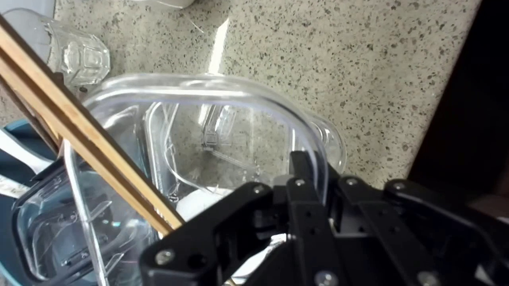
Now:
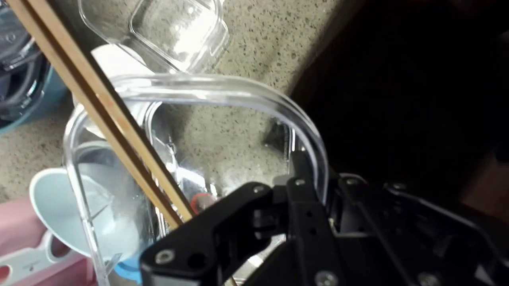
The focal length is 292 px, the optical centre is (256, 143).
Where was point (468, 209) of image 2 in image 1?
on the gripper
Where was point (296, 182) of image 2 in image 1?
on the gripper
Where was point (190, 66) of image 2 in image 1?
hidden
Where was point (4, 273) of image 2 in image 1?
out of view
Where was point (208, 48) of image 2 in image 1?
hidden
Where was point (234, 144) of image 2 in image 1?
hidden
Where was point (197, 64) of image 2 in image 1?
hidden
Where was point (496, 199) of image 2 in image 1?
out of view
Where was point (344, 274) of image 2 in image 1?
on the gripper
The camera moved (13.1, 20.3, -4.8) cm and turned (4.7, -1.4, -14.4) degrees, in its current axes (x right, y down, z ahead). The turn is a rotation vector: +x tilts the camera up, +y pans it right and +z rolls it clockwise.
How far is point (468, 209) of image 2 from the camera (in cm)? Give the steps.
Same point in image 1: it moves with the camera, so can't triangulate
Estimated depth ~ 10.8 cm
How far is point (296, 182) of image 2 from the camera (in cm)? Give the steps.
Same point in image 1: it moves with the camera, so can't triangulate
Estimated depth ~ 12.7 cm
